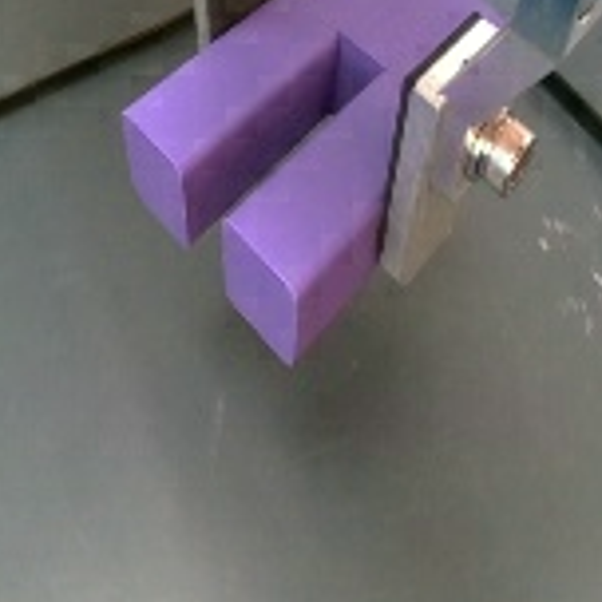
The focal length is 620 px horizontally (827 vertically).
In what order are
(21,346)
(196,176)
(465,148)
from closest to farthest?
(465,148), (196,176), (21,346)

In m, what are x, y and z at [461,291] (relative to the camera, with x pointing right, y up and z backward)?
(0.055, 0.003, -0.218)

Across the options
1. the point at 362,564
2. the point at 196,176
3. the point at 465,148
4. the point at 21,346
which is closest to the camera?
the point at 465,148

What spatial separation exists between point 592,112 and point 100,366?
20.4 cm

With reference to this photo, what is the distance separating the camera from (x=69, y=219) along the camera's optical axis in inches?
8.78

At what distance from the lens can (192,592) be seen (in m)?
0.168

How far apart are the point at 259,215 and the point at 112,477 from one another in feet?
0.278

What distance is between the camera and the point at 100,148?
9.41 inches

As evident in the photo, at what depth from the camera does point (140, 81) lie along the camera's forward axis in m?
0.257

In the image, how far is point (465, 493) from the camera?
0.185 metres

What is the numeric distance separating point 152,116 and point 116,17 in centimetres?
13.0

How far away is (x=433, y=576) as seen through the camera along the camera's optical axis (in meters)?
0.174

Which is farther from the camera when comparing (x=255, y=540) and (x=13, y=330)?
(x=13, y=330)

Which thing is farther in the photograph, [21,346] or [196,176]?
[21,346]

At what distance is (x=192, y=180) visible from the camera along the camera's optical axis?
0.143 meters

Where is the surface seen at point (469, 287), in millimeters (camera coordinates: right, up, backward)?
(58, 4, -218)

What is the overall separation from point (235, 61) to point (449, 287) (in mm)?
101

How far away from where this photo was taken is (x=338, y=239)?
0.435 ft

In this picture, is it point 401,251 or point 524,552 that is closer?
point 401,251

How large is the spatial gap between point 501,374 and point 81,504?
13.3 centimetres

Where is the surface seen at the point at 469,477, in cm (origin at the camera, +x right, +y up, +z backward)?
(5.0, -3.9, -18.7)

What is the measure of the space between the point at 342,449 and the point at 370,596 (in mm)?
33

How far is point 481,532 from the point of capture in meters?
0.180
